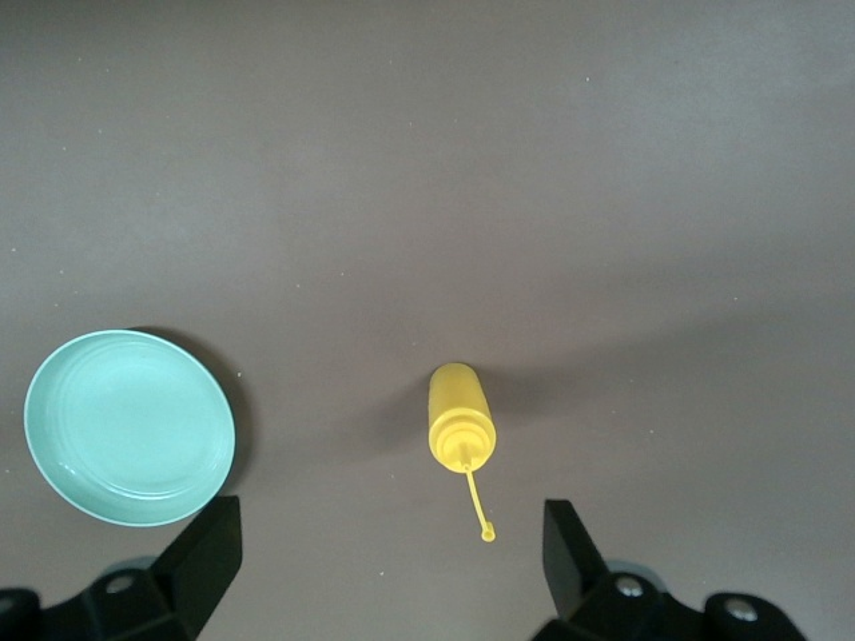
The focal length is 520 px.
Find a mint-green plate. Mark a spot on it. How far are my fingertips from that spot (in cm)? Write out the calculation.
Where the fingertips would meet: at (396, 511), depth: about 16.4 cm
Mint-green plate: at (128, 423), depth: about 50.6 cm
Ahead = object depth - fingertip depth = 50.6 - 16.4 = 34.2 cm
Right of the fingertips: about -28.7 cm
Down from the fingertips: about 4.0 cm
Total distance = sqrt(ahead^2 + right^2 + down^2) = sqrt(34.2^2 + (-28.7)^2 + 4.0^2) = 44.8 cm
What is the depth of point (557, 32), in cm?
44.2
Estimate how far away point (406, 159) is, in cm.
46.3
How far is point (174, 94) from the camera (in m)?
0.454
